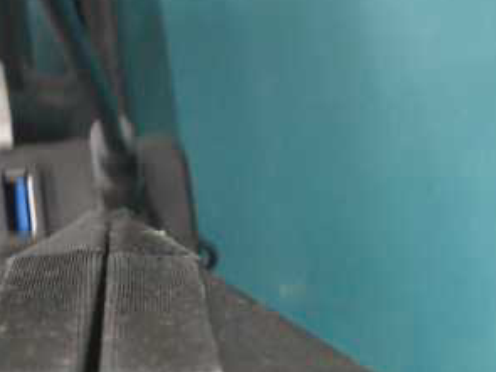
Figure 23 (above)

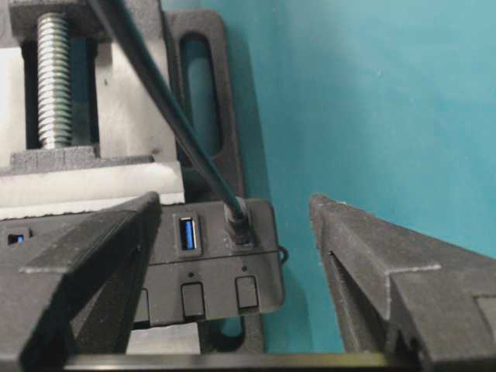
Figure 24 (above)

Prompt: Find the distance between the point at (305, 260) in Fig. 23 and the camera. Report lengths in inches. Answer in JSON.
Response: {"result_in": 11.0}

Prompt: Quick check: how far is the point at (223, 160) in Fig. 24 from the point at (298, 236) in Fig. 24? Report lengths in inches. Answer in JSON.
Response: {"result_in": 2.1}

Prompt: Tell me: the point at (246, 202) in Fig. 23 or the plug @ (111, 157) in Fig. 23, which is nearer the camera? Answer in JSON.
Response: {"result": "plug @ (111, 157) in Fig. 23"}

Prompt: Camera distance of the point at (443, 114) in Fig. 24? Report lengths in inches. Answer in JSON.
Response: {"result_in": 11.0}

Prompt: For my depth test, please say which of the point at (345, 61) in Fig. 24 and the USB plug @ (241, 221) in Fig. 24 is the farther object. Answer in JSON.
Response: {"result": "point at (345, 61) in Fig. 24"}

